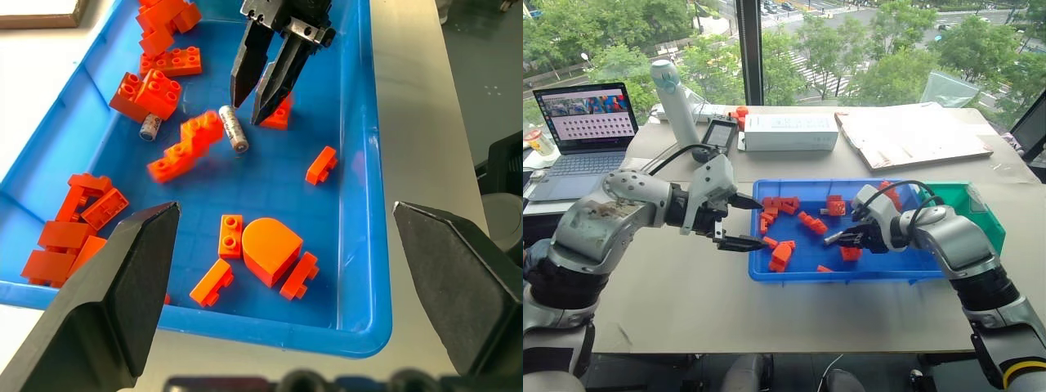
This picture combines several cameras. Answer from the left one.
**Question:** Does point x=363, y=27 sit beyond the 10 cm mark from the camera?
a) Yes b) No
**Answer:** a)

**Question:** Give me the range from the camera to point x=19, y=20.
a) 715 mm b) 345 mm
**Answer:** b)

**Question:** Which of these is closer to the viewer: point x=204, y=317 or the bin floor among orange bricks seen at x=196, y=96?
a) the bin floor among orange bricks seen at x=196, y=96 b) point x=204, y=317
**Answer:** b)

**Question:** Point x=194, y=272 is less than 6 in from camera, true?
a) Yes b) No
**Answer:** b)

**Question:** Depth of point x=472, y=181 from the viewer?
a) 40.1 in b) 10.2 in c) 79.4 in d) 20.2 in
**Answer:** b)

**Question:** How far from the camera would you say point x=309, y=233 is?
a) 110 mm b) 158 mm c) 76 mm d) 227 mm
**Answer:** d)

